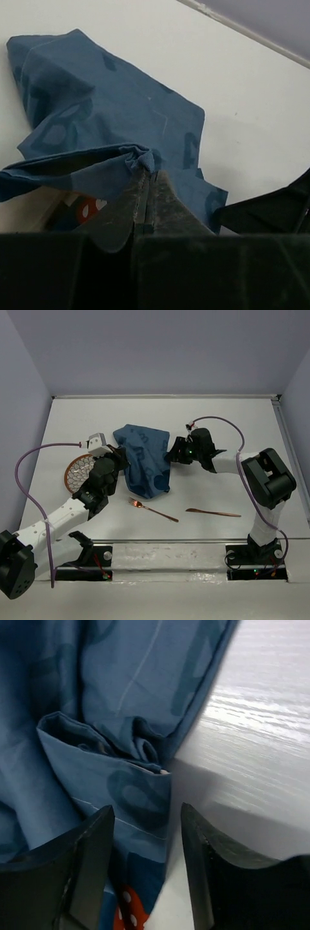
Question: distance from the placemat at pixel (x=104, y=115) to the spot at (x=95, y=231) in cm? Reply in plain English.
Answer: As the crow flies, the placemat at pixel (x=104, y=115) to the spot at (x=95, y=231) is 22.1 cm.

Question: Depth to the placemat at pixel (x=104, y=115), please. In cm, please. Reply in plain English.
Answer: From the lens, the placemat at pixel (x=104, y=115) is about 29.5 cm away.

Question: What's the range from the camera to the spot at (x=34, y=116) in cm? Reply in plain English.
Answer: The picture puts the spot at (x=34, y=116) at a depth of 31.8 cm.

